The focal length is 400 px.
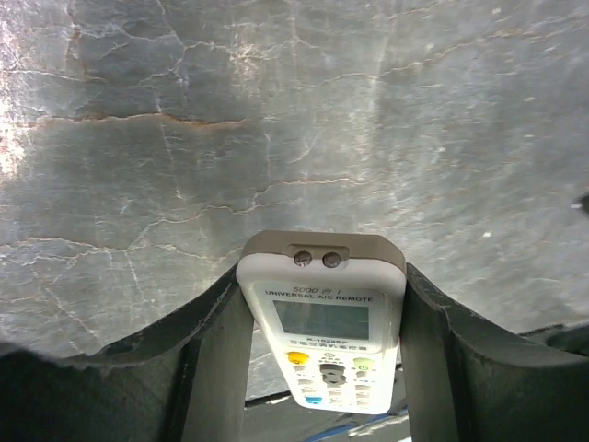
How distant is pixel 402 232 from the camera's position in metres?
0.235

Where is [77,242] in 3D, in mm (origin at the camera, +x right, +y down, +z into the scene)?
(-85, 9, 165)

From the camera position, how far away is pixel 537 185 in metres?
0.264

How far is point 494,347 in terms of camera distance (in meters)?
0.070

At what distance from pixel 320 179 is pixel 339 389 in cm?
9.6

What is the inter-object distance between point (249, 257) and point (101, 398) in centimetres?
6.3

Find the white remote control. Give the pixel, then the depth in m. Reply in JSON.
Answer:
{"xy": [323, 332], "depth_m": 0.131}

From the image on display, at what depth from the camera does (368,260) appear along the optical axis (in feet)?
0.348

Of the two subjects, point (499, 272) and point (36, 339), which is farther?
point (499, 272)

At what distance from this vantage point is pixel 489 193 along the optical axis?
24.8 centimetres

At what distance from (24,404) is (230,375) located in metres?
0.071

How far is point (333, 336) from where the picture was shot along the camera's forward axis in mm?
131

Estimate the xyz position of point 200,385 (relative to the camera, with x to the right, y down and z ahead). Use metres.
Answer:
(-0.019, 0.034, 0.084)

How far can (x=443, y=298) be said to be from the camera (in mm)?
103

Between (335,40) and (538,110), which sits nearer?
(335,40)

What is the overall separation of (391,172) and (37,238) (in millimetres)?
159

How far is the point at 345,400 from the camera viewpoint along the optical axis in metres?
0.176

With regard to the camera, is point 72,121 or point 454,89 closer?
point 72,121
